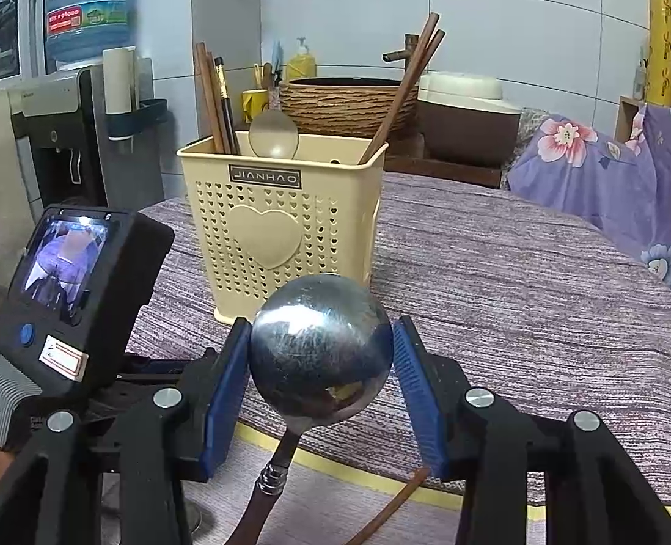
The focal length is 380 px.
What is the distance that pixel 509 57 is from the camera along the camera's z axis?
95.2 cm

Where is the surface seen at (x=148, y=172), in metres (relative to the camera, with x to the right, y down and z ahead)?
(-0.563, -0.290, 1.004)

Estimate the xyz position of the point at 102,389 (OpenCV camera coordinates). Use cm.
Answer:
(-8.9, 4.8, 12.1)

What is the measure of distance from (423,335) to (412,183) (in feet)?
1.22

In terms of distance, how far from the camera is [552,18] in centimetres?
83.3

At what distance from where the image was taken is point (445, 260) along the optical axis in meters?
0.41

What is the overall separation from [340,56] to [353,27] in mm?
111

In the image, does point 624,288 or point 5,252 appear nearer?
point 624,288

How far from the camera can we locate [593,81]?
0.90m

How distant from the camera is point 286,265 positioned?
266 mm

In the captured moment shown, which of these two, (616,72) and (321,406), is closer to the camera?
(321,406)

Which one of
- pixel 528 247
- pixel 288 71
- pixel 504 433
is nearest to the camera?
pixel 504 433

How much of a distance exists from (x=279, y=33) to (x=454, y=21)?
1.970ft

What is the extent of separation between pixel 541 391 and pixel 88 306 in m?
0.29

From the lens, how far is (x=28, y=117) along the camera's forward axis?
73.6 cm

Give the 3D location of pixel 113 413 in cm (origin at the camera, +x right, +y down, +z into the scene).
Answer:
(-7.8, 5.3, 11.2)

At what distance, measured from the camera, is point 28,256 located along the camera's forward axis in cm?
14.2

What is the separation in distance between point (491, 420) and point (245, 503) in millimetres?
178

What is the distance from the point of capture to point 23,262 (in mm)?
140

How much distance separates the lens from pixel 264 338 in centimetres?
11.3

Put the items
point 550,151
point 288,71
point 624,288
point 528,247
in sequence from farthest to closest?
point 288,71
point 550,151
point 528,247
point 624,288

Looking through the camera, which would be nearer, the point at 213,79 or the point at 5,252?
the point at 213,79

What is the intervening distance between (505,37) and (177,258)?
1136 millimetres
